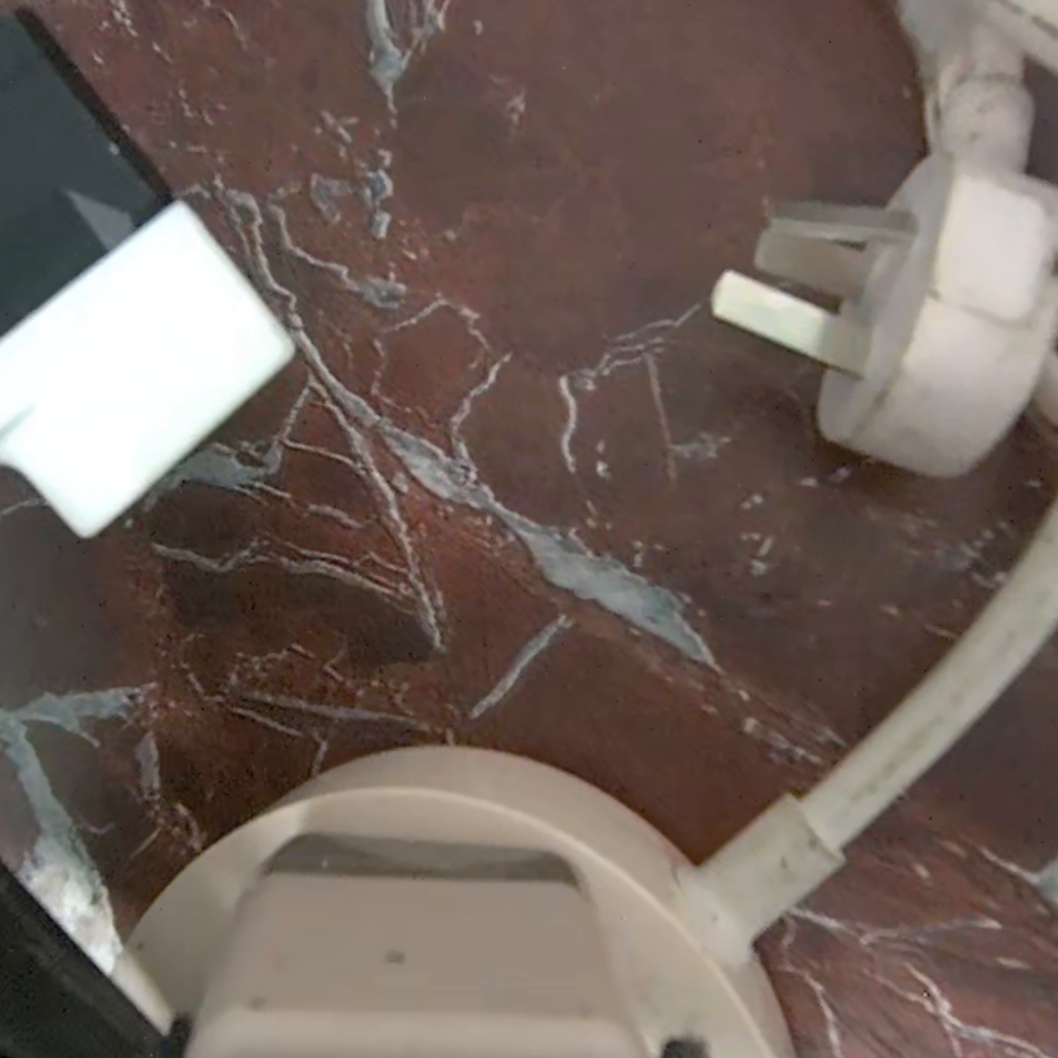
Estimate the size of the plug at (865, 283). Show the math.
Actual size: about 3.8 cm
Endpoints: (759, 243), (1050, 355)
Size in pixels = sqrt((1050 - 759)^2 + (355 - 243)^2) = 312 px
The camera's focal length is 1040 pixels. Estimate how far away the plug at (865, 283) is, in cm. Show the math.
Distance from the camera = focal length * actual size / size in pixels = 1040 * 3.8 / 312 = 12.7 cm
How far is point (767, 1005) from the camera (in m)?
0.140
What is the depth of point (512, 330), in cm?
17.4
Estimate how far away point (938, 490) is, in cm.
15.2
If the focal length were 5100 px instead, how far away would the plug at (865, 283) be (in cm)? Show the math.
Distance from the camera = focal length * actual size / size in pixels = 5100 * 3.8 / 312 = 62.1 cm
